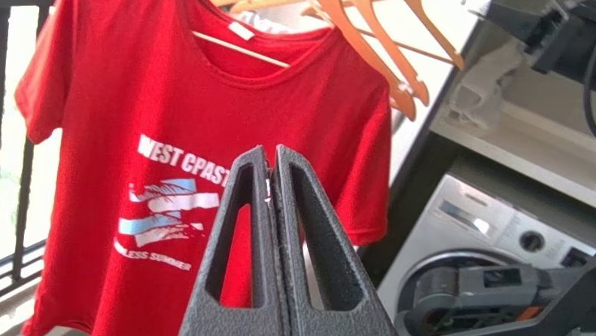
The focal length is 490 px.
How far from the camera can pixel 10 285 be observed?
4.062 feet

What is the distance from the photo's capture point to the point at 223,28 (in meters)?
0.632

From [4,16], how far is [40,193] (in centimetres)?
51.0

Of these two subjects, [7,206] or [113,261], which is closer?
[113,261]

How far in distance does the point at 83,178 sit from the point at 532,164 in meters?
1.347

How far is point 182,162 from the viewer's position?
0.684 metres

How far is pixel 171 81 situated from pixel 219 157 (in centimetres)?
12.4

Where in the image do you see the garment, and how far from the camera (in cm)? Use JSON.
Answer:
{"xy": [165, 109], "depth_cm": 65.6}

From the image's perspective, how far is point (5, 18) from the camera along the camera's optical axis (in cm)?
92.8

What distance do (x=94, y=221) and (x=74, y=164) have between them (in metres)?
0.103

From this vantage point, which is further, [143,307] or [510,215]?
[510,215]

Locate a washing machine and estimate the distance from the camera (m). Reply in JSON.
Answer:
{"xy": [495, 236], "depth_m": 1.532}

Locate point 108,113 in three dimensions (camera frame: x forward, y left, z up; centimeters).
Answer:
(66.4, 26.7, 7.7)

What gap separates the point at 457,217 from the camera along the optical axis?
1556 millimetres

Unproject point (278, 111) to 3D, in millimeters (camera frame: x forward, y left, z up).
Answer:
(675, 29, 76)

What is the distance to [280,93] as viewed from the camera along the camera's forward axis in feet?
2.189

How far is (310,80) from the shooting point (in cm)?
66.9

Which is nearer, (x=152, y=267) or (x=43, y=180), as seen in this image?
(x=152, y=267)

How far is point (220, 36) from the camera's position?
63.7 cm
